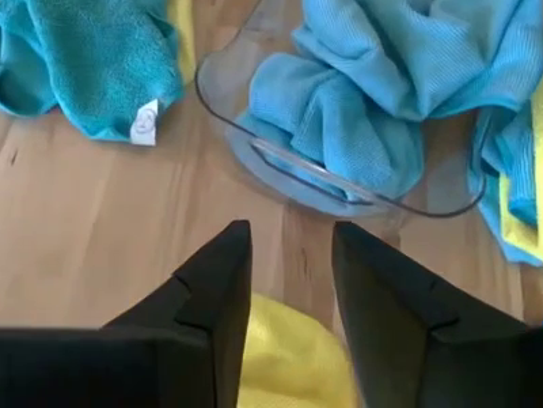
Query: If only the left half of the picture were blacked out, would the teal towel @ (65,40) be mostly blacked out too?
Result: yes
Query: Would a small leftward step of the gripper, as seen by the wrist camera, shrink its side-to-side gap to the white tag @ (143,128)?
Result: yes
